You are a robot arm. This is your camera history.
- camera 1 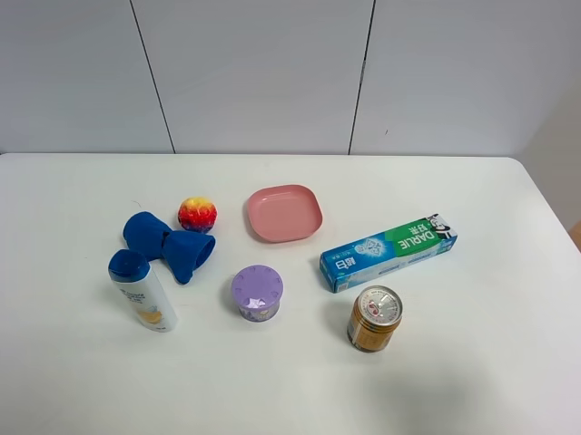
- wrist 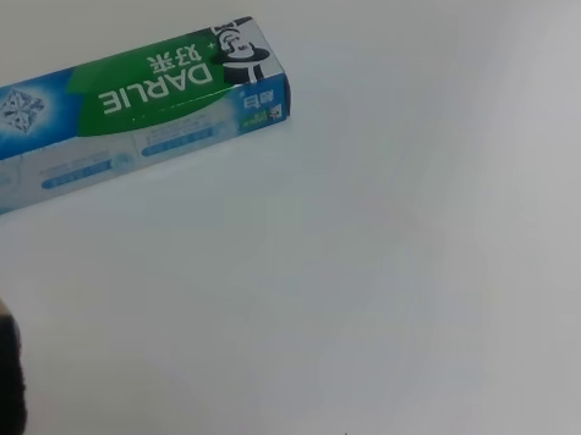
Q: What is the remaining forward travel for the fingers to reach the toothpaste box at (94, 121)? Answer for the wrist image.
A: 31.2 cm
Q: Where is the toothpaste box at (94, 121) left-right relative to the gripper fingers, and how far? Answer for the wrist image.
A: 11.4 cm left
